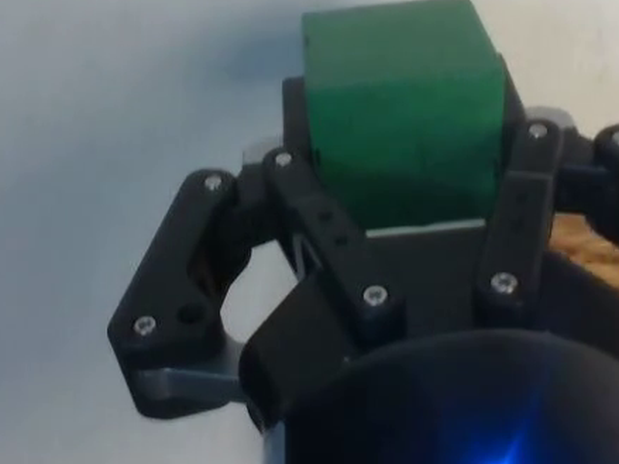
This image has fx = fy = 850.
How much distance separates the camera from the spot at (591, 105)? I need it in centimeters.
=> around 33.1 centimeters
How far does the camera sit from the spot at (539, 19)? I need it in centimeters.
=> around 31.0 centimeters
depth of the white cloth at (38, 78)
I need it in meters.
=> around 0.315 meters
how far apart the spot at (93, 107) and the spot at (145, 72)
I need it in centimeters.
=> around 2.5 centimeters
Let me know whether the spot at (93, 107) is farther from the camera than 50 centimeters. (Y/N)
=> N
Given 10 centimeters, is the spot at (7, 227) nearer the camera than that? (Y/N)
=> N
